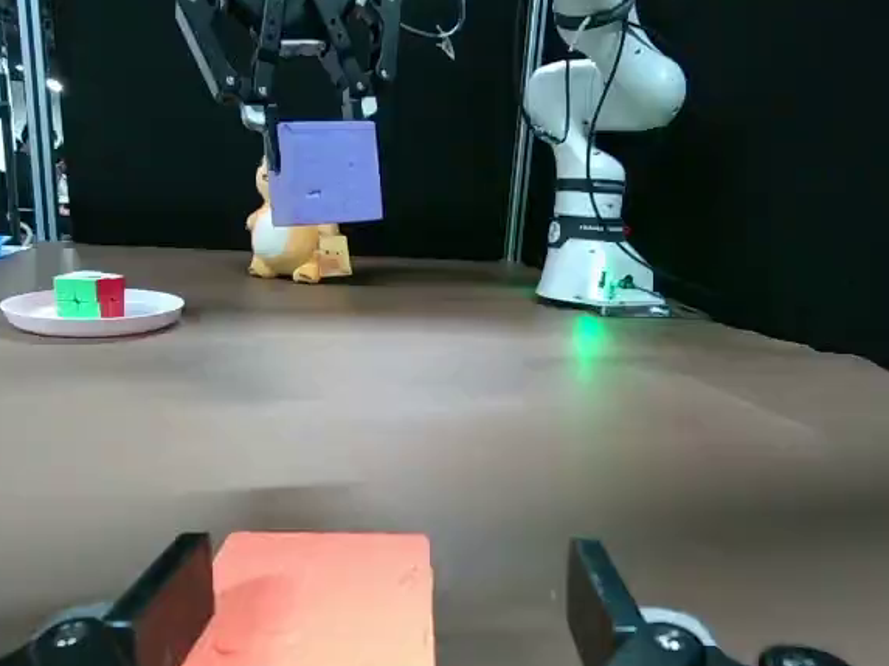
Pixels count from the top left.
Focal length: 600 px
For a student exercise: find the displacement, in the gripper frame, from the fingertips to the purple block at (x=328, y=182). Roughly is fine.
2 inches left / 5 inches up / 9 inches forward.
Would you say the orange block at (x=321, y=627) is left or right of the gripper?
Left.
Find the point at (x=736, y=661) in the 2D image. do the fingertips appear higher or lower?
Higher.
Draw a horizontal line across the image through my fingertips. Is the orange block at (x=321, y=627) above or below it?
Below.
